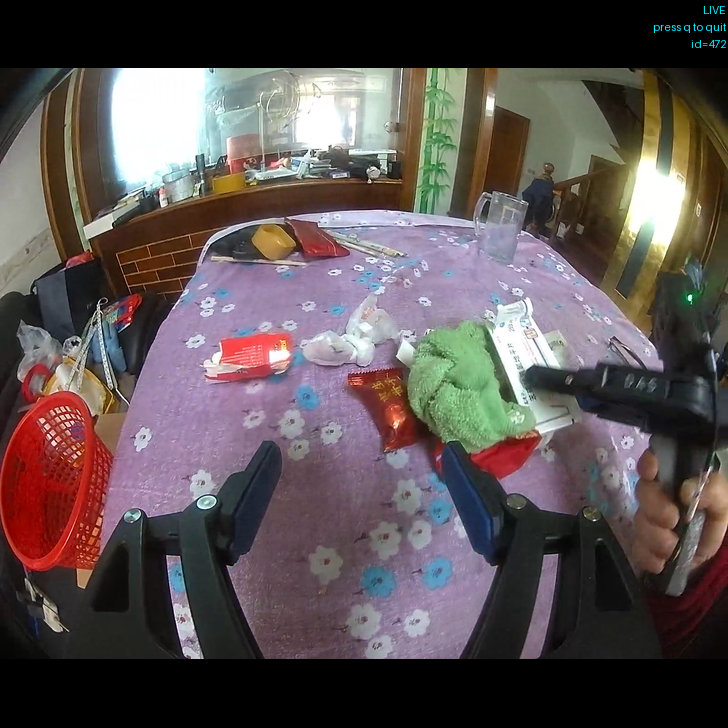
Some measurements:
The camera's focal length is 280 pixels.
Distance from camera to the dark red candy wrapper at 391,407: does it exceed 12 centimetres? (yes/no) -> yes
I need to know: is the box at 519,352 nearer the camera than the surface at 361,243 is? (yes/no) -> yes
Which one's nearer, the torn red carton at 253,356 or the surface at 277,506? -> the surface at 277,506
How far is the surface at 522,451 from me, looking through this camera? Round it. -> 16 centimetres
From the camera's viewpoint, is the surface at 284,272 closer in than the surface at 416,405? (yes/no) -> no
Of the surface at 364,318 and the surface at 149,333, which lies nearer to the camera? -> the surface at 364,318
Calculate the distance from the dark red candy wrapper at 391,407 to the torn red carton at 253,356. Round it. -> 15 centimetres
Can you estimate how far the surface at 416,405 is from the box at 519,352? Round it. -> 10 centimetres
